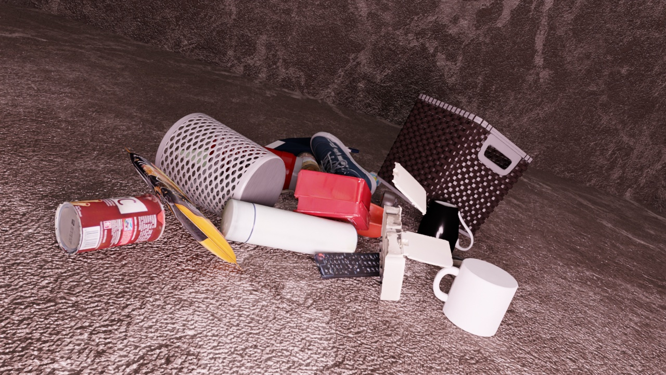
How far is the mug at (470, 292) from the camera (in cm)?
77.9
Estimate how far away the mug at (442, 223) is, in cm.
102.9
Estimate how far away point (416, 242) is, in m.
0.705
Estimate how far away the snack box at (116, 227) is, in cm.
65.5
